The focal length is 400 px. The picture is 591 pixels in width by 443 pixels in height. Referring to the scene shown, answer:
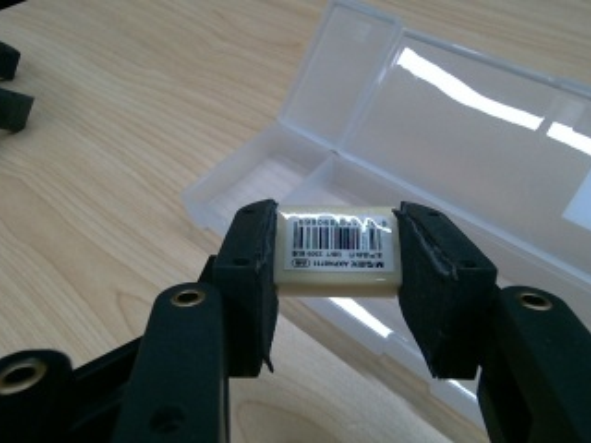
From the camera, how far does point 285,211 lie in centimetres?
10.5

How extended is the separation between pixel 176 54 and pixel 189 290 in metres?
0.289

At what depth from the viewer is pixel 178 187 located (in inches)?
8.86

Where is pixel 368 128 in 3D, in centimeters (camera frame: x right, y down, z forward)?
(3.8, -4.8, 20.6)

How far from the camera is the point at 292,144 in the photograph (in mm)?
229

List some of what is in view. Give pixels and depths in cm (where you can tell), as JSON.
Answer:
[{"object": "eraser", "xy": [338, 251], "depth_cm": 9.7}, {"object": "clear plastic case", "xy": [468, 157]}]

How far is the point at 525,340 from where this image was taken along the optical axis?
0.197ft

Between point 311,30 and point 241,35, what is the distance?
5.9 centimetres

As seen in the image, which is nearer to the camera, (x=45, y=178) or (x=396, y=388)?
(x=396, y=388)

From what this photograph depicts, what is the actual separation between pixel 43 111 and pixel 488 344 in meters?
0.300

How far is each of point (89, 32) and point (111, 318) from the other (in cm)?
27.4

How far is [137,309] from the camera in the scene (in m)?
0.179

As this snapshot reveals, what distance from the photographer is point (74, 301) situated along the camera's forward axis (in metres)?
0.182

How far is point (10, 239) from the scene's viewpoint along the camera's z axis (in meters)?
0.204

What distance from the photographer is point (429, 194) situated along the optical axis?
0.194m

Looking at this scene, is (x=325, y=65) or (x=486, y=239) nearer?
(x=486, y=239)

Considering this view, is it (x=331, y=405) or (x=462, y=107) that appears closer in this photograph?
(x=331, y=405)

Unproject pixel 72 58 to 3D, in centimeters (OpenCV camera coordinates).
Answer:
(-17.2, -12.7, 31.2)
